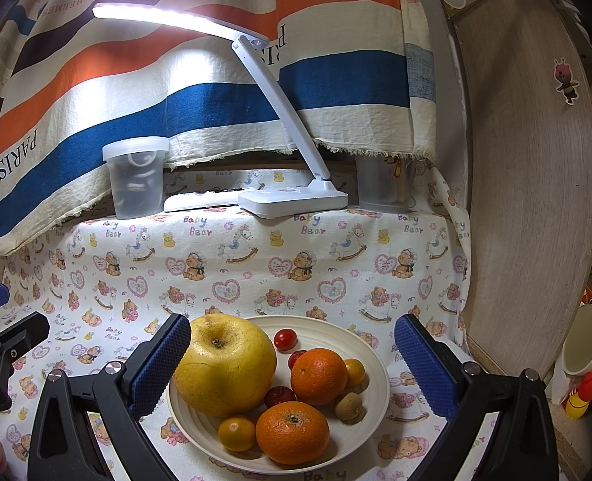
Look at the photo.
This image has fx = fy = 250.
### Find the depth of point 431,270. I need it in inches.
11.6 in.

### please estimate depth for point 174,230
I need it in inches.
10.7 in.

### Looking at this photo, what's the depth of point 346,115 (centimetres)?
23.6 cm.

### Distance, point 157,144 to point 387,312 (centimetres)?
37.0 cm.

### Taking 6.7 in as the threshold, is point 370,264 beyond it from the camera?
Yes.

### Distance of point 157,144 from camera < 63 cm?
Yes.

